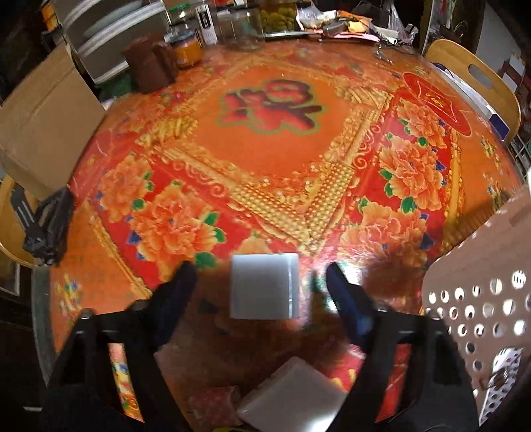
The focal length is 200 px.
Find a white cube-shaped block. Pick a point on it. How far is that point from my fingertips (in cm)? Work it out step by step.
Where the fingertips would meet: pixel (258, 262), depth: about 13.1 cm
White cube-shaped block: pixel (264, 285), depth: about 11.8 cm
Ahead = object depth - fingertip depth = 11.8 - 13.1 = -1.3 cm
Right of the fingertips: about 0.4 cm
Down from the fingertips: about 1.2 cm
Distance = sqrt(ahead^2 + right^2 + down^2) = sqrt((-1.3)^2 + 0.4^2 + 1.2^2) = 1.8 cm
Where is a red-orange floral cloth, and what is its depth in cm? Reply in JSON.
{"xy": [265, 140], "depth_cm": 20.4}
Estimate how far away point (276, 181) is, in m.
0.180
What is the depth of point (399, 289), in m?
0.125
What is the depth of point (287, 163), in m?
0.187
